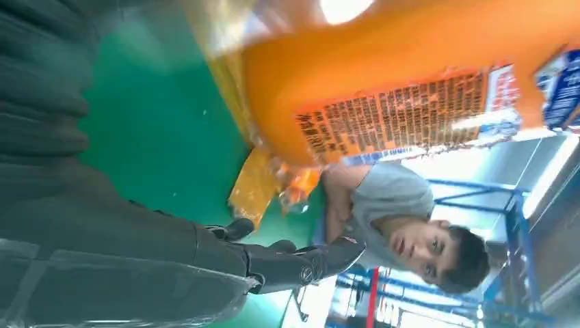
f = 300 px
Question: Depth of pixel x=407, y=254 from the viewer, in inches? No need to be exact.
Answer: 29 in

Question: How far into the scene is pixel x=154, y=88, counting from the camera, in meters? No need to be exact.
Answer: 0.30 m

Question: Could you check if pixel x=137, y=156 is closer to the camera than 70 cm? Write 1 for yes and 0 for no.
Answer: 1

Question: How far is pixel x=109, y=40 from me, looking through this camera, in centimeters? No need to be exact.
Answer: 25 cm

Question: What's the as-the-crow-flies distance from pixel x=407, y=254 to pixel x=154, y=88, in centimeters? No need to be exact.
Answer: 67 cm

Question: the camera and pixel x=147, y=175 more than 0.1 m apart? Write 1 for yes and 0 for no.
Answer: 1

